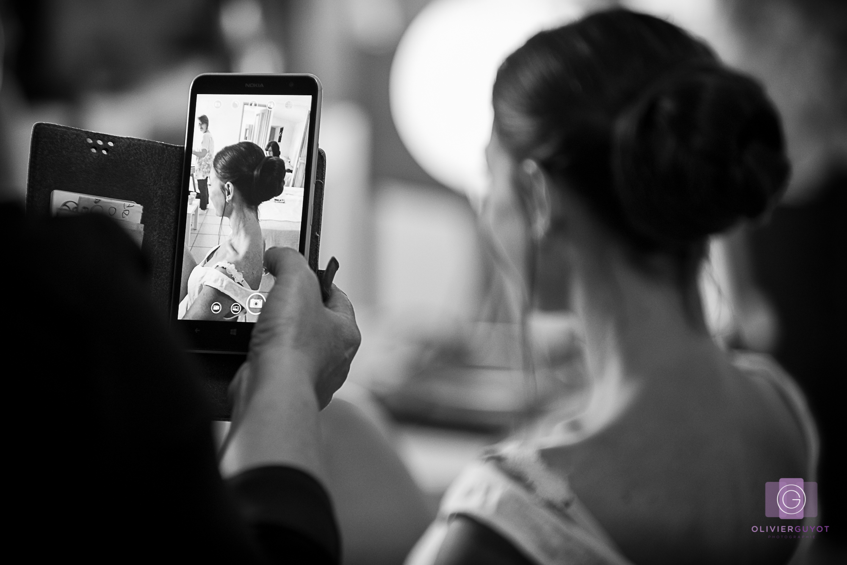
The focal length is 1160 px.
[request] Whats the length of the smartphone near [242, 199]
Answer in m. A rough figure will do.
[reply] around 0.16 m
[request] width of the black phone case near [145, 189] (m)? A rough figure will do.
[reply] Looks like 0.18 m.
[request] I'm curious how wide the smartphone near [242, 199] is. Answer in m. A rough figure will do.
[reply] Approximately 0.08 m.
